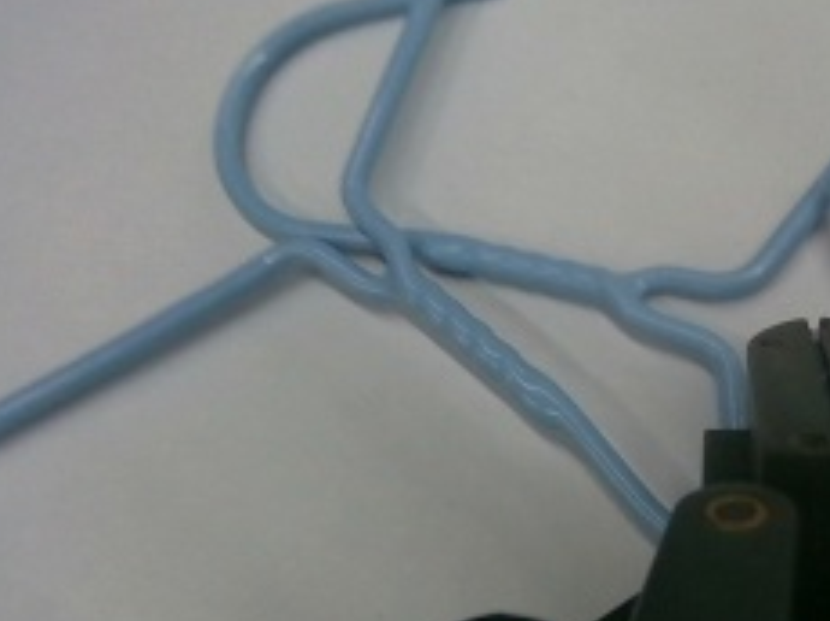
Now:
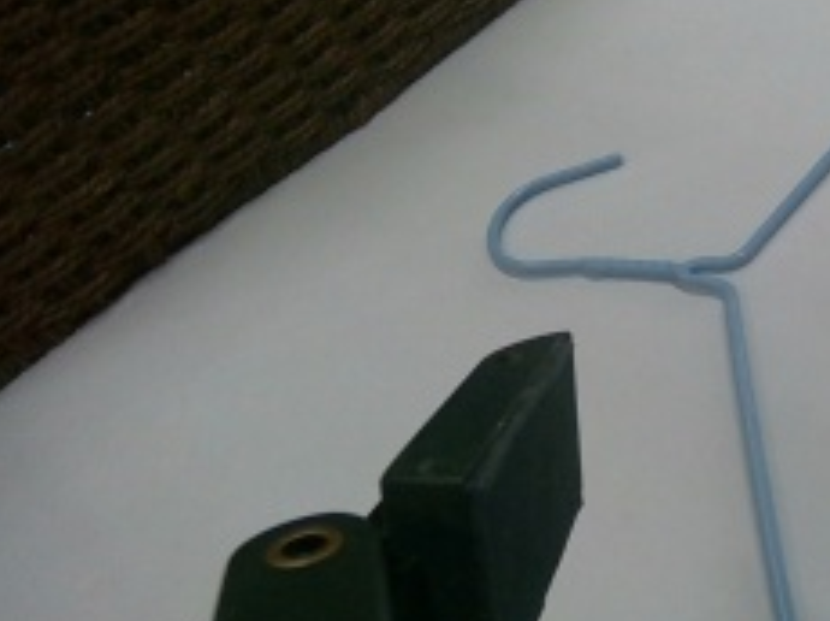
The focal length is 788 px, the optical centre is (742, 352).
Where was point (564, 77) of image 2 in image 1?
out of view
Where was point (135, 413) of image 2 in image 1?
out of view
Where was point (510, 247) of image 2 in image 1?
[262, 174]
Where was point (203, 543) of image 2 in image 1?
out of view
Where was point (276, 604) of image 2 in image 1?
on the gripper
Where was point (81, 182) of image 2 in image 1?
out of view
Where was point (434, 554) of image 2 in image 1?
on the gripper
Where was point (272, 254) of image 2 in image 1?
out of view
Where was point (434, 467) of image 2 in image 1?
on the gripper
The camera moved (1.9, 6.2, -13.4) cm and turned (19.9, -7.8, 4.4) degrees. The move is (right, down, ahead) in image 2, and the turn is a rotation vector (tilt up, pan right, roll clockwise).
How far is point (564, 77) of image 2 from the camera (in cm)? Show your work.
Same point in image 1: out of view, so can't triangulate
Estimated depth ~ 33.8 cm
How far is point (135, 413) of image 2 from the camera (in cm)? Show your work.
Same point in image 1: out of view, so can't triangulate
Estimated depth ~ 27.4 cm
